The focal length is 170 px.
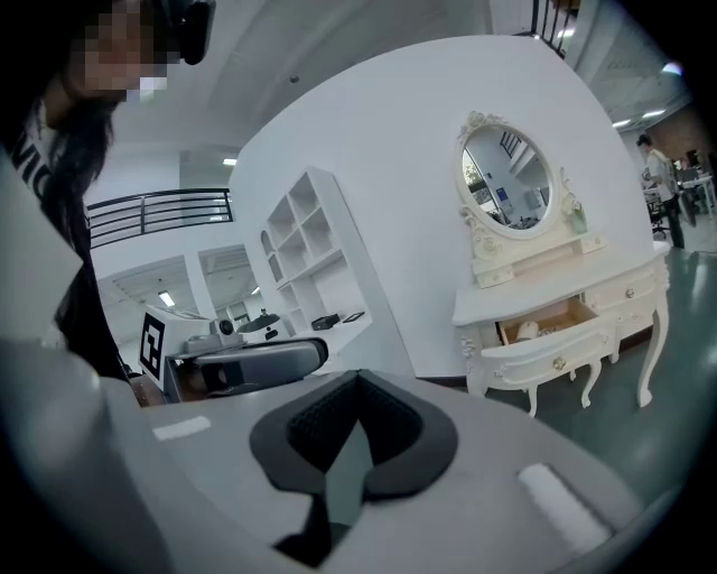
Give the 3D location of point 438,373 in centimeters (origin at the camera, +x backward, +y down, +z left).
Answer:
(-114.1, 67.9, -61.2)

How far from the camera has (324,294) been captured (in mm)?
1567

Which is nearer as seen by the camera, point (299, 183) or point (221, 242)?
point (299, 183)

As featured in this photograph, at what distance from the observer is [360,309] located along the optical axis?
136.9cm

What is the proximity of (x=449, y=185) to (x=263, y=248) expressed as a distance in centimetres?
165.7

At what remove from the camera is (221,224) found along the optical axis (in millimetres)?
2307

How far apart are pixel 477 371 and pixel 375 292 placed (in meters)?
0.754

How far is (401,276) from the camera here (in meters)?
1.109

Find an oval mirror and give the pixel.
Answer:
(506,177)

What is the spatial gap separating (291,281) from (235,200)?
7.221 feet

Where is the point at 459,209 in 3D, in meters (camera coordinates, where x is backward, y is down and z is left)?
(-0.792, -0.416, -0.548)

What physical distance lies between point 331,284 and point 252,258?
1588 mm

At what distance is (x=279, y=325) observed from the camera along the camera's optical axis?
72.34 inches

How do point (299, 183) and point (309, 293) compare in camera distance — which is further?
point (309, 293)

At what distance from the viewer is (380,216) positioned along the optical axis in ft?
3.526

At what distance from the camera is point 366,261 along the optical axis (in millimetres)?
1169

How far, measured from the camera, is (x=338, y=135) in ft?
3.400
